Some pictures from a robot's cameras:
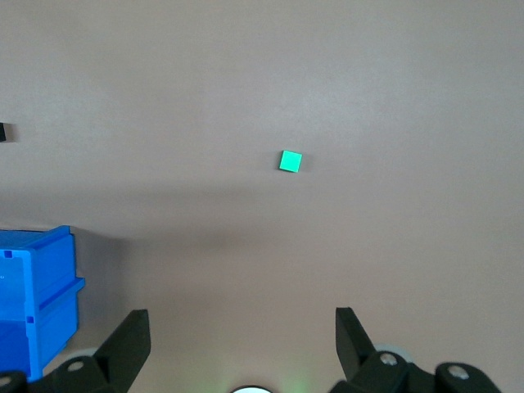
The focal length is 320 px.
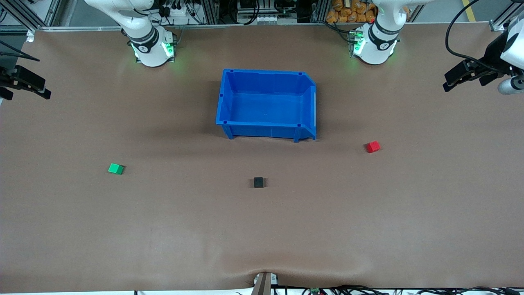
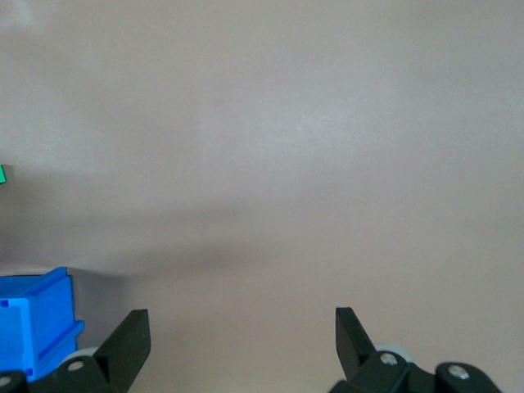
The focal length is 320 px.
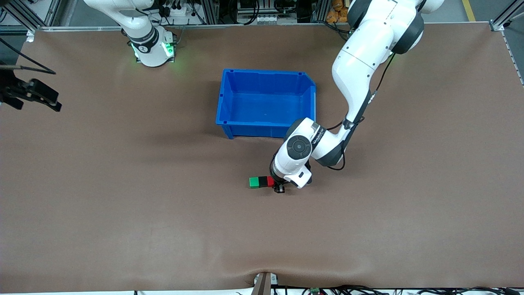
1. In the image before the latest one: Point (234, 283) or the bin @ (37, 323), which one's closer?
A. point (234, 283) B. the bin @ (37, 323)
B.
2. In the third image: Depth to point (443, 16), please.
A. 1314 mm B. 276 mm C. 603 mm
C.
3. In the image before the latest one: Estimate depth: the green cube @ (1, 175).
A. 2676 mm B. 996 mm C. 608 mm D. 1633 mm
C.
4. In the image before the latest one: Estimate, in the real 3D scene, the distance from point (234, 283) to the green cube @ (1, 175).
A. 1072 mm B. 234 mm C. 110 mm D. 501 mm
D.
